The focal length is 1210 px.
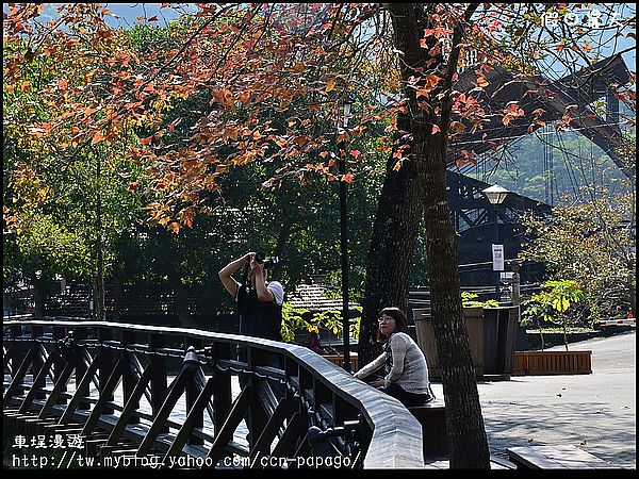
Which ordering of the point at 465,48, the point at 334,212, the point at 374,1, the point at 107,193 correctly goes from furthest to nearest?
the point at 334,212 → the point at 107,193 → the point at 465,48 → the point at 374,1

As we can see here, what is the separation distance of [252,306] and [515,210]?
1420 inches

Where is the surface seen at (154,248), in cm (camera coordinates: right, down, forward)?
(-539, 30, 3972)

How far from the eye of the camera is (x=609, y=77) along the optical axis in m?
8.99

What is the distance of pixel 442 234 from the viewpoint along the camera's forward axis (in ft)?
27.8

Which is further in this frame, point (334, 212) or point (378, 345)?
point (334, 212)

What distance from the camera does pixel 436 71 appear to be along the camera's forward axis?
30.3ft

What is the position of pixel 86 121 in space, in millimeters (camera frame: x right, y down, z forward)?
(-1887, -954, 9828)

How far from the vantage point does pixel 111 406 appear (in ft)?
43.3

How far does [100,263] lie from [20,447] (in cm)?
1373

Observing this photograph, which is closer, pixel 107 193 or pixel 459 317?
pixel 459 317

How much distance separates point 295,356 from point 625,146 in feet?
35.1

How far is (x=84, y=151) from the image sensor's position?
77.4 ft

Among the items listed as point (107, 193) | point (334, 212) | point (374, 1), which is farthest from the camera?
point (334, 212)

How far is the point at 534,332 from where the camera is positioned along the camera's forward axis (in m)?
44.1

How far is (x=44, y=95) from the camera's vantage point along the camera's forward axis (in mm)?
12445

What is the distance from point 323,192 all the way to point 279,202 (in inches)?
58.7

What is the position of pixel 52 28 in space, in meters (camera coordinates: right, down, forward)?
(-2.24, -1.78, 10.20)

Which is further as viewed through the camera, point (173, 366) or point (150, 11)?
point (173, 366)

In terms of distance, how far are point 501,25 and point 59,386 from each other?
24.3ft

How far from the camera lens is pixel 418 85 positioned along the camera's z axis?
28.5 feet

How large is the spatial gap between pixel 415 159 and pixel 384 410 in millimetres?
4628

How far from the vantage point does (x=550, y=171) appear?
148 ft
